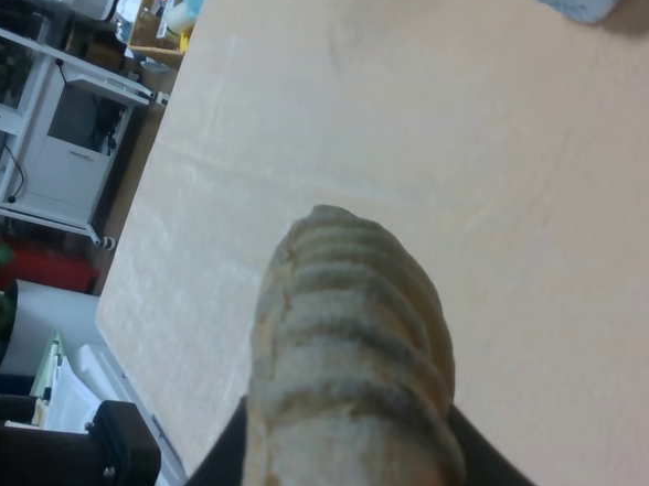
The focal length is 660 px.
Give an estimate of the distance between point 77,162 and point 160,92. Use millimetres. 588 millimetres
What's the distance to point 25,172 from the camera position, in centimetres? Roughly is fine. 343 centimetres
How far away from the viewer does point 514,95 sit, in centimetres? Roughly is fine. 36 centimetres
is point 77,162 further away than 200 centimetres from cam yep
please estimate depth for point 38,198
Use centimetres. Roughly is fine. 347 centimetres
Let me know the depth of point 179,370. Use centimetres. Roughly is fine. 58 centimetres
